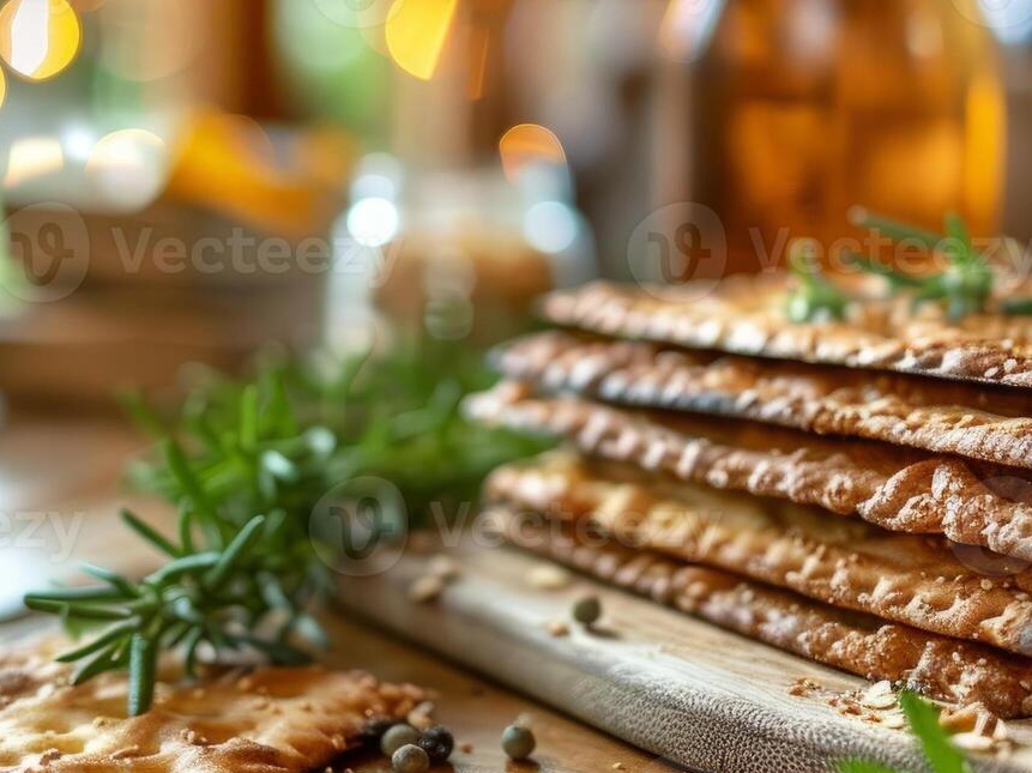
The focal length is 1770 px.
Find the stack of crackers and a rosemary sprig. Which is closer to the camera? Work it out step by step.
Stack of crackers: at (1017, 483), depth ≈ 19.8 cm
Rosemary sprig: at (278, 505), depth ≈ 25.3 cm
Comparison: 19.8 < 25.3
Closer to the camera: stack of crackers
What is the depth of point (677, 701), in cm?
20.5
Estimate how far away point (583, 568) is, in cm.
24.7
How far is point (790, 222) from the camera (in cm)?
30.3
